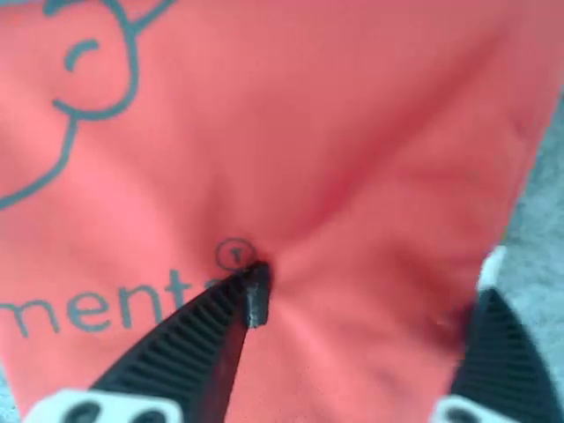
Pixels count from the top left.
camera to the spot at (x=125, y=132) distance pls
4.3 inches
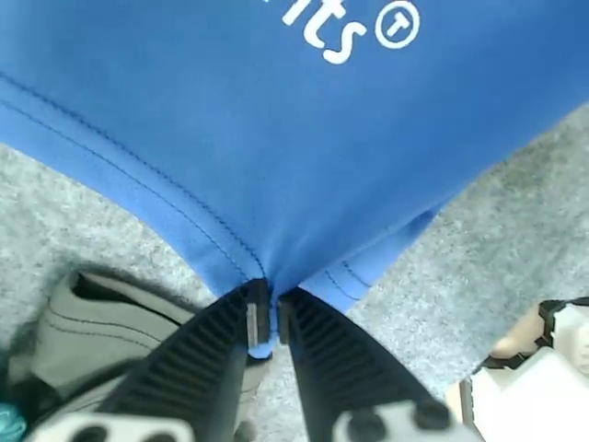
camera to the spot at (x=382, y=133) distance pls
5.3 inches
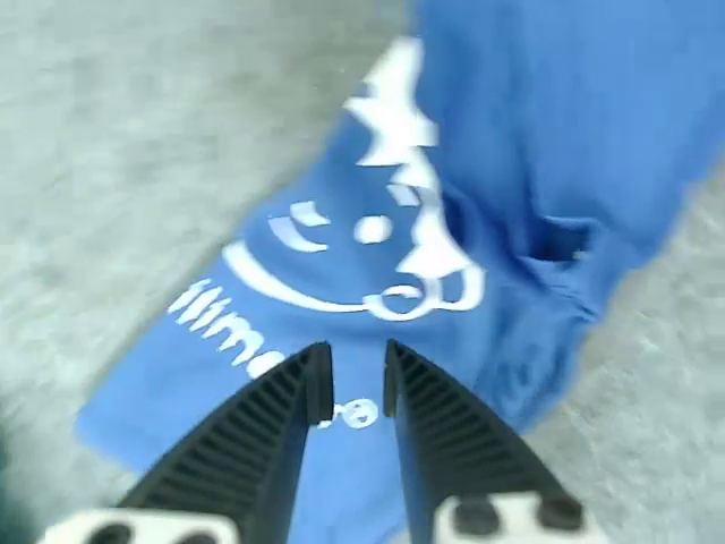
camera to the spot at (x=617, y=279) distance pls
7.8 inches
